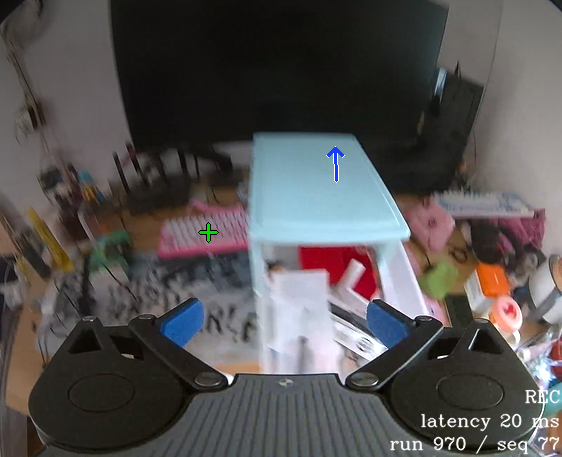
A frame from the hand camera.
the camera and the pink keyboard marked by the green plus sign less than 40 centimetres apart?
nope
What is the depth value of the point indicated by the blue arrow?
35.8 centimetres
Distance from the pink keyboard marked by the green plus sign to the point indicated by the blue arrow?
36.1 centimetres
